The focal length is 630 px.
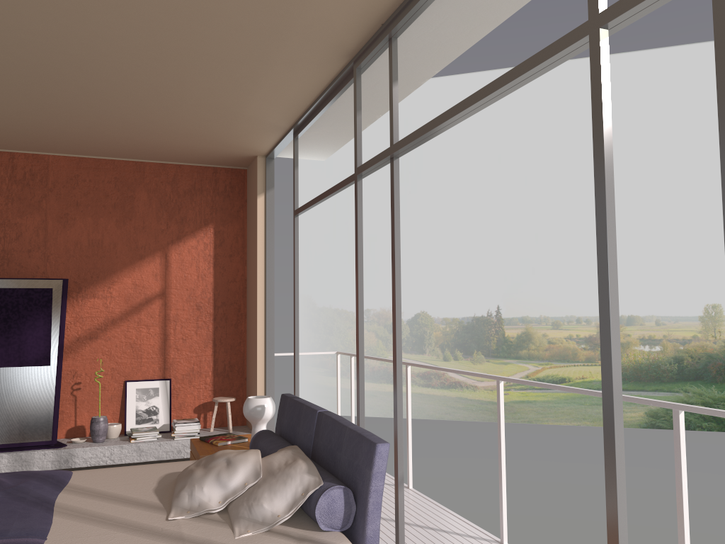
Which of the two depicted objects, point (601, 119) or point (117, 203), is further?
point (117, 203)

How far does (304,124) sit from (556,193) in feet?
59.5

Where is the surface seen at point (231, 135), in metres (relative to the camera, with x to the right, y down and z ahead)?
(-1.22, -1.27, 5.87)

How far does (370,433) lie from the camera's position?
279cm

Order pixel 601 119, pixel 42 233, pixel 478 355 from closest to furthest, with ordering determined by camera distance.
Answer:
pixel 601 119, pixel 42 233, pixel 478 355

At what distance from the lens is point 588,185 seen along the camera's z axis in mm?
21633

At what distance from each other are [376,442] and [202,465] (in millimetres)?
1112

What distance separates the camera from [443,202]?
76.2 feet

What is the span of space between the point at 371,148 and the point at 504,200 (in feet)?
18.1

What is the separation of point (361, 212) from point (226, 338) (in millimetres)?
3428

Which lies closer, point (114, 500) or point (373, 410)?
point (114, 500)

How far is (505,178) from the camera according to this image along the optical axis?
22556 millimetres

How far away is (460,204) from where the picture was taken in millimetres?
23012

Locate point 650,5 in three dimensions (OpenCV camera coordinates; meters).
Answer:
(0.85, -0.79, 1.86)

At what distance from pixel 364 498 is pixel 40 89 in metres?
3.88

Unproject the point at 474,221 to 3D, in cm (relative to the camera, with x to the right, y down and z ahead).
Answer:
(405, -184, 2280)

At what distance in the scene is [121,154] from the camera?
21.4ft

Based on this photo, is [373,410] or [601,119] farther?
[373,410]

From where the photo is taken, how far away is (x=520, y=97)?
2256 centimetres

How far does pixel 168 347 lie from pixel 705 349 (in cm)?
1887

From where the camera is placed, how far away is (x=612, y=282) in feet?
6.40

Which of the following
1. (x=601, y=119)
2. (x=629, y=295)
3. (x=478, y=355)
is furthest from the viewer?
(x=478, y=355)

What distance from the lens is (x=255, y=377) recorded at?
6530 mm
